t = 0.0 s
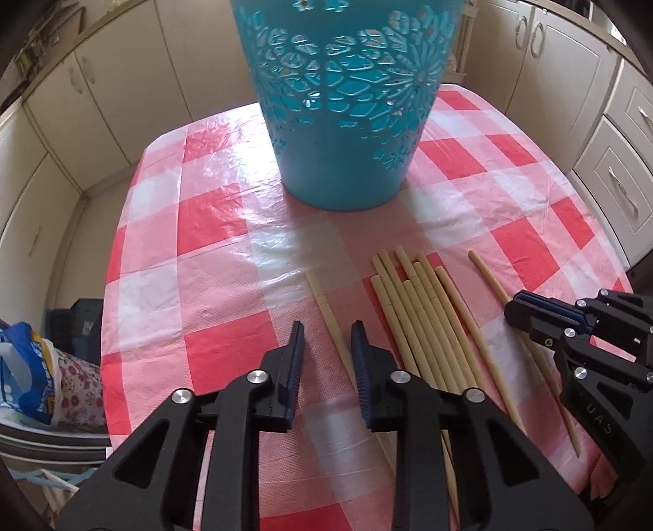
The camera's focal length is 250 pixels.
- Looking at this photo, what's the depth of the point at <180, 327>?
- About 13.0 centimeters.
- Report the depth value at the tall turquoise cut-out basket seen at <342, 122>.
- About 10.4 centimeters.
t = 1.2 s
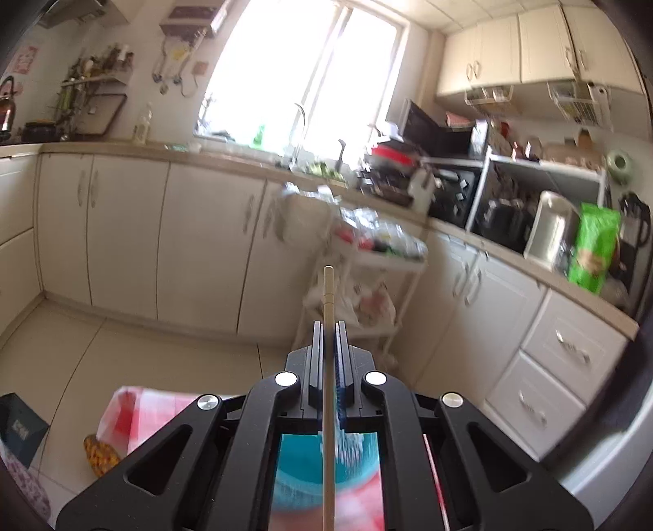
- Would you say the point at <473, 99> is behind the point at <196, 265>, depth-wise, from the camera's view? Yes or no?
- Yes.
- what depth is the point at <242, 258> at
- About 93.8 centimeters.
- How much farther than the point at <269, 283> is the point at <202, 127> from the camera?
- About 15.5 centimeters.
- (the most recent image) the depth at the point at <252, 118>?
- About 126.6 centimeters.
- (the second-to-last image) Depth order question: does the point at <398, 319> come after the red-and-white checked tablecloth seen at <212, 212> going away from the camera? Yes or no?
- No.
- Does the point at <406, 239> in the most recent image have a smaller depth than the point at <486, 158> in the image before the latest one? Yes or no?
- No.
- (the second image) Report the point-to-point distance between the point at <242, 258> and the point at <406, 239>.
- About 60.7 centimeters.
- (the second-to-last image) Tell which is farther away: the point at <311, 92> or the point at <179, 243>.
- The point at <179, 243>.
